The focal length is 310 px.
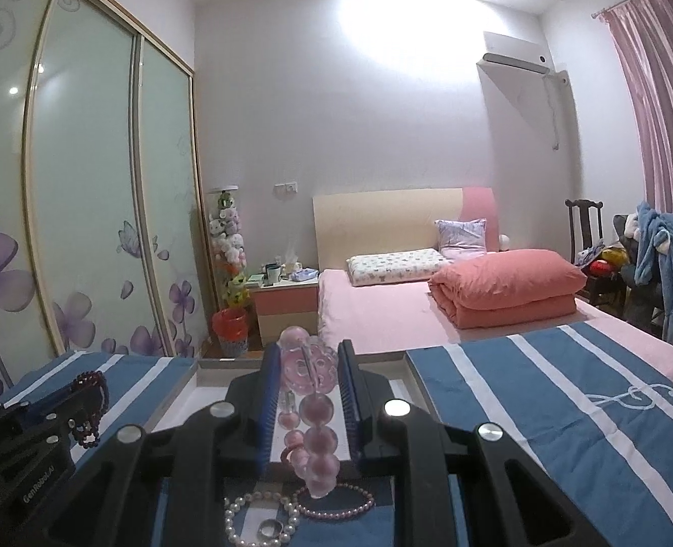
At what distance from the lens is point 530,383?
0.365 meters

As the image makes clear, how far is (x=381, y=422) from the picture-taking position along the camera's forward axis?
3.02 inches

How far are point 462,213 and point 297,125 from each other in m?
1.467

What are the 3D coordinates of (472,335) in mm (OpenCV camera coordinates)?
(568, 254, 1190)

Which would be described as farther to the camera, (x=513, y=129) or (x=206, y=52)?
(x=513, y=129)

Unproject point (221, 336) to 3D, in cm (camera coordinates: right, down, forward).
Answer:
(-80.6, 44.5, 204.9)

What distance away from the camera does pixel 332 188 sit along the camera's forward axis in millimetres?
2337

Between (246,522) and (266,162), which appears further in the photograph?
(266,162)

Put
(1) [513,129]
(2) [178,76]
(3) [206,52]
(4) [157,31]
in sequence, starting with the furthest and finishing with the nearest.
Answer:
(1) [513,129], (3) [206,52], (2) [178,76], (4) [157,31]

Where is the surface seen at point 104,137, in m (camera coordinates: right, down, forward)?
(-1.119, -0.678, 1.101)

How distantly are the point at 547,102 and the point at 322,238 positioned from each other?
105.27 inches

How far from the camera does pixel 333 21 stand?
2.023 m

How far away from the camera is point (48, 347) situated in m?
0.702

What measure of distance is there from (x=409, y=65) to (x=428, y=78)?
19.4 centimetres

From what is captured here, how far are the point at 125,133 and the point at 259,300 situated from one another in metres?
1.420

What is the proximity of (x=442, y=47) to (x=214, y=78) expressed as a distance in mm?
2000

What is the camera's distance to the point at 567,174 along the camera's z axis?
2.356 m

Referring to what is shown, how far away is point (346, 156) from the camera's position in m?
2.293

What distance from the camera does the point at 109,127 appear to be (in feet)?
3.689

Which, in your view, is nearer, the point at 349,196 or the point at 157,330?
the point at 157,330

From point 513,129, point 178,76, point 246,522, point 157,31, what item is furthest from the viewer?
point 513,129

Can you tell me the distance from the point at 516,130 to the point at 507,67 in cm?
65.3

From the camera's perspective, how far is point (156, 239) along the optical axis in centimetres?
159.4
